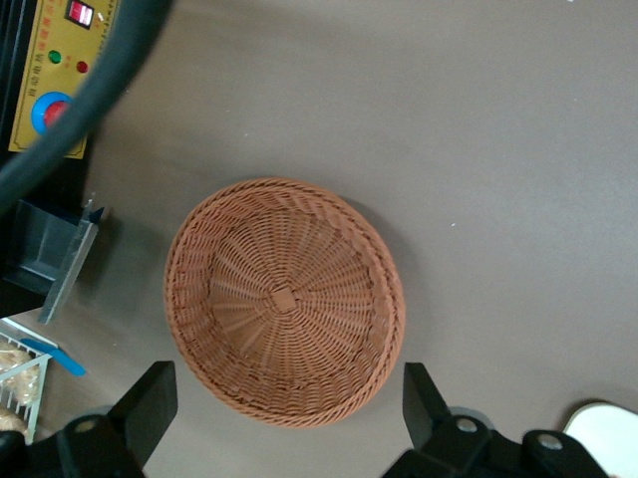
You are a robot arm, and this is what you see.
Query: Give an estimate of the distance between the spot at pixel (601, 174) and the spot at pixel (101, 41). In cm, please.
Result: 57.9 cm
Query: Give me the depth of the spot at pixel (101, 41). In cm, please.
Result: 46.8 cm
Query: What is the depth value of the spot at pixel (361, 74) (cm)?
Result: 42.6 cm
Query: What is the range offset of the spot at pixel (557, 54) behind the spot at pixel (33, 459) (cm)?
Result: 27.4 cm
